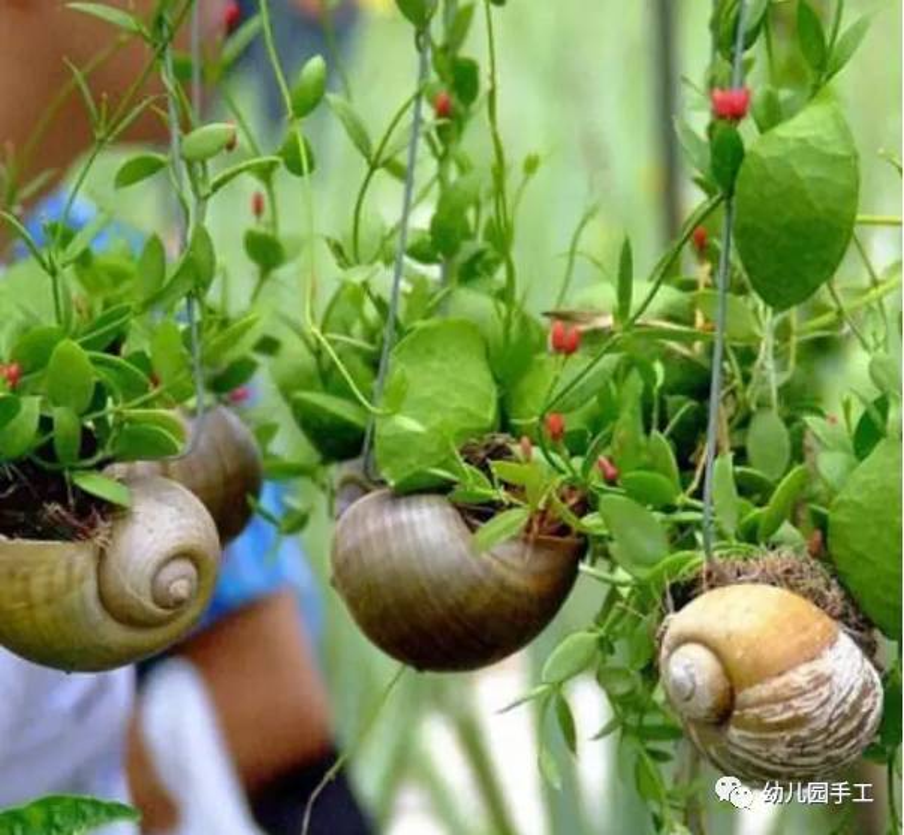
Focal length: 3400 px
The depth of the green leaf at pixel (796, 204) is 75.7 centimeters.
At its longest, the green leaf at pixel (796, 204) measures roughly 4.9 centimeters.
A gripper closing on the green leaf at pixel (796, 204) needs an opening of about 2.7 centimeters.
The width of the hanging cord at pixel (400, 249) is 0.2 centimeters.
